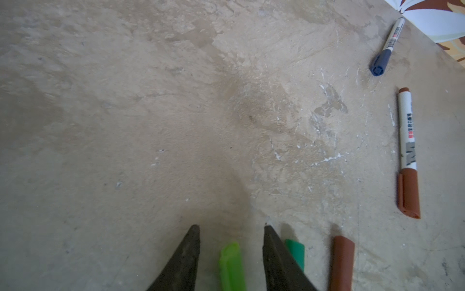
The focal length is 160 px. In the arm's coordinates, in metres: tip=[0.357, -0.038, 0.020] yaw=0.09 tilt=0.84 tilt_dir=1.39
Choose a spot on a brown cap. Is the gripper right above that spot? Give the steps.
Brown cap: pixel (407, 180)
Where the gripper would land: (225, 235)
Gap right in the image ≈ 0.174 m
Gap up in the image ≈ 0.036 m
Image right, in the arm's axes = (cos(yaw), sin(yaw)) = (cos(0.09), sin(0.09)) = (0.996, 0.090)
Image up, in the arm's axes = (-sin(yaw), cos(yaw)) = (-0.090, 0.996)
Move = gap right * image right + gap up * image up = 0.174 * (0.996, 0.090) + 0.036 * (-0.090, 0.996) = (0.170, 0.052) m
Target = tip + move = (0.357, -0.038) + (0.170, 0.052) = (0.527, 0.014) m
Length of the move = sqrt(0.170^2 + 0.052^2) = 0.178 m
Lined up (within 0.02 m)? 0.178 >= 0.02, so no
